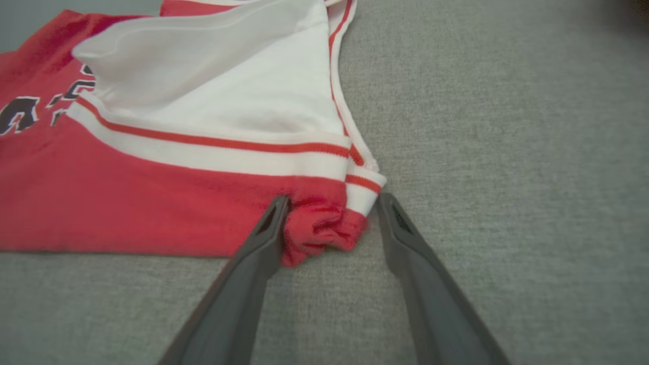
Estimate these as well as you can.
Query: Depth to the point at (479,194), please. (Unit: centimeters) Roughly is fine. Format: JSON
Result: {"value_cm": 9}
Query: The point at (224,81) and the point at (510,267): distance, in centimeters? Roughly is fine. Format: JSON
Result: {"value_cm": 15}
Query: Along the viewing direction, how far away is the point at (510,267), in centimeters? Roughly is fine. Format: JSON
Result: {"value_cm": 8}
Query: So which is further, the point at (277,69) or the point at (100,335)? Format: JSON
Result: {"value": "point at (277,69)"}
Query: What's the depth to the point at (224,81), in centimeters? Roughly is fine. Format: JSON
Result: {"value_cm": 14}
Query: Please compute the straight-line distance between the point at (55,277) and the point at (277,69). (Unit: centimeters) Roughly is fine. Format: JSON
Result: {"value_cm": 15}
